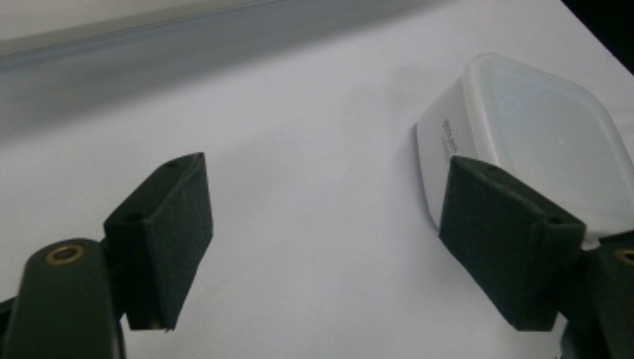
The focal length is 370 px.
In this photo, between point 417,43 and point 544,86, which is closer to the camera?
point 544,86

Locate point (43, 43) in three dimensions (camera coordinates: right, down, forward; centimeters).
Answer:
(-13.8, -6.8, 18.2)

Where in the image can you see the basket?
[111, 17]

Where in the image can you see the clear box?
(539, 147)

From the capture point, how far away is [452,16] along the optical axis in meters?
0.370

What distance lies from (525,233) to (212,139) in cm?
16.8

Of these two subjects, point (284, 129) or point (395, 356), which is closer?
point (395, 356)

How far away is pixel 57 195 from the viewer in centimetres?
16.3

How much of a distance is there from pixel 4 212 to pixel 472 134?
0.748 feet

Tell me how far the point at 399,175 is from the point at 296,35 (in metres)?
0.125

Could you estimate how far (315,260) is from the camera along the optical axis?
7.90 inches

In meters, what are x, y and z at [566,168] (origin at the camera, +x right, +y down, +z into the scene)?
(0.142, -0.006, 0.216)

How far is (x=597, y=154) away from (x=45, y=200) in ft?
1.006

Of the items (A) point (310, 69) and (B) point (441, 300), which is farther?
(A) point (310, 69)

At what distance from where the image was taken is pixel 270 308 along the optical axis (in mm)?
180

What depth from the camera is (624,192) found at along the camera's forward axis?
22.9 cm

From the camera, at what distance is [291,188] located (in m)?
0.214

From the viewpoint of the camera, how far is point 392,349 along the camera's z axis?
7.73 inches

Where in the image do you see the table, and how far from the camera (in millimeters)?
[317,199], 219 millimeters

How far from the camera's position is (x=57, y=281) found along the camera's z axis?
0.202 ft
